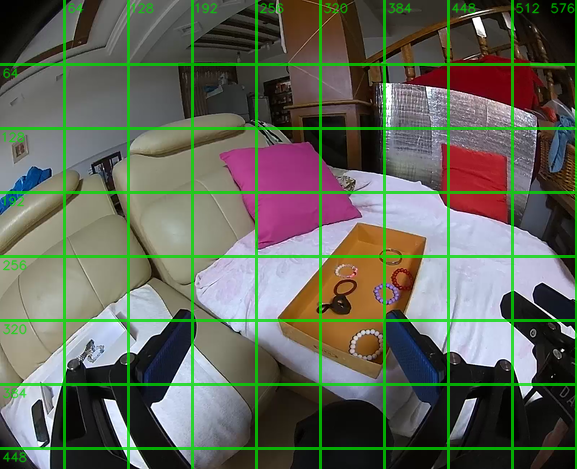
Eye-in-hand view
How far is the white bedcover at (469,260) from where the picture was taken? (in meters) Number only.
0.467
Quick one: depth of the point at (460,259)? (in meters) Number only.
0.480
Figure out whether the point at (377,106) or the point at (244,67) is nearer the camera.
point at (377,106)
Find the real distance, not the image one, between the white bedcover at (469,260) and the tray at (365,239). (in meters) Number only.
0.325
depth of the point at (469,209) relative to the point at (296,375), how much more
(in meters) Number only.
0.321
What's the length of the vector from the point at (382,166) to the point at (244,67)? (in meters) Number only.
5.098
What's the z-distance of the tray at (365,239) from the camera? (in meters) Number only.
0.602
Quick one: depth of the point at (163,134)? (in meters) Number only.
0.628
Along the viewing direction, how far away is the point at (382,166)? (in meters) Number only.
1.205
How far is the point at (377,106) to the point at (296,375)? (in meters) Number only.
1.340
